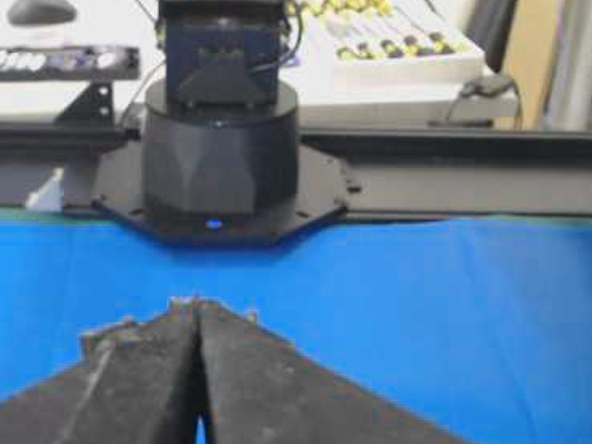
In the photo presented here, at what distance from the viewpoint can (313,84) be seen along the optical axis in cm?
113.3

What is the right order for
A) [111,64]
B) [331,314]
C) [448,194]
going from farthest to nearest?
1. [111,64]
2. [448,194]
3. [331,314]

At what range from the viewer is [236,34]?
745 mm

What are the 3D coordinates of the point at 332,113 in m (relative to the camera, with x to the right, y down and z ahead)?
(0.038, -0.113, 1.103)

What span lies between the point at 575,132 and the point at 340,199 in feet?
0.928

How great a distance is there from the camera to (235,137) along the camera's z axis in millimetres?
769

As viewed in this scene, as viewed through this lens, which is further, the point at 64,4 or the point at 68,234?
the point at 64,4

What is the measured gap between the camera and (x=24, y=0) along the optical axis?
4.514ft

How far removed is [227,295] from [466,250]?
0.638 feet

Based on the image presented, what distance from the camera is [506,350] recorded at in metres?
0.689

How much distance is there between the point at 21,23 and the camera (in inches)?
53.72

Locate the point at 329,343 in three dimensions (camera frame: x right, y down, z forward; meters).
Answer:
(0.022, 0.080, 0.682)

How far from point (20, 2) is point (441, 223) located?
773 millimetres

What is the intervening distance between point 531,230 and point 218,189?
0.251 m

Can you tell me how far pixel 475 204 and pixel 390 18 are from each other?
0.492m

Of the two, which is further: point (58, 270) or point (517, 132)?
point (517, 132)

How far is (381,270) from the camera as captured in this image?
772mm

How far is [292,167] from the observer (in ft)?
2.710

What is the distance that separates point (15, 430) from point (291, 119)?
72.0 cm

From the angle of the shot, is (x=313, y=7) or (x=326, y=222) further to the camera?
(x=313, y=7)

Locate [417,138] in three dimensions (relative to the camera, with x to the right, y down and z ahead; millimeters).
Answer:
(110, -75, 965)

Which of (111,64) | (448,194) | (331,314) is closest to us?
(331,314)

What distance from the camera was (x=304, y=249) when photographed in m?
0.793
